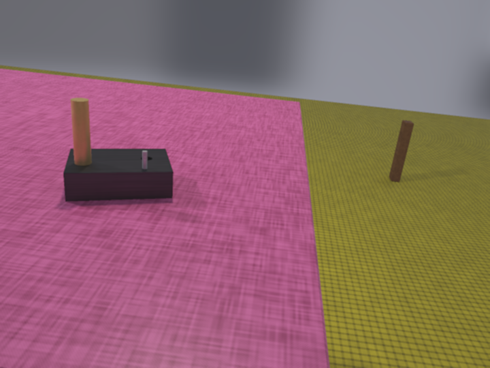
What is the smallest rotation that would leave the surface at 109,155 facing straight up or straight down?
Approx. 0 deg
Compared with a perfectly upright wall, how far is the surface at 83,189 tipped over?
Approx. 0 deg
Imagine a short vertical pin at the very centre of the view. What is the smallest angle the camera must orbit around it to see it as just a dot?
Approx. 68 deg
